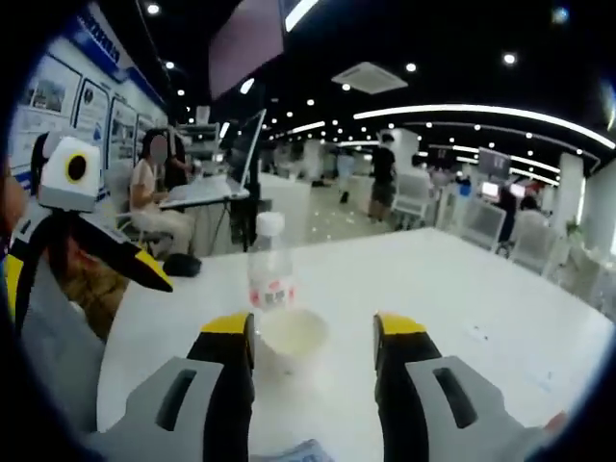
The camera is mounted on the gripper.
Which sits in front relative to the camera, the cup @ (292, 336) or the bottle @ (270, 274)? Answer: The cup.
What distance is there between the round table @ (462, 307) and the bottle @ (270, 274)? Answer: Roughly 15.8in in a straight line.
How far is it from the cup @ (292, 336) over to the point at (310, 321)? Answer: 1.1in or so.
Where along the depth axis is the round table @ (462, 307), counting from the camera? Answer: The camera is 12.9in from the round table @ (462, 307).
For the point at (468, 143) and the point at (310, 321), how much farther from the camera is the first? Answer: About 139.5in further away.
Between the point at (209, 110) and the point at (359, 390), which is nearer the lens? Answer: That's the point at (359, 390).
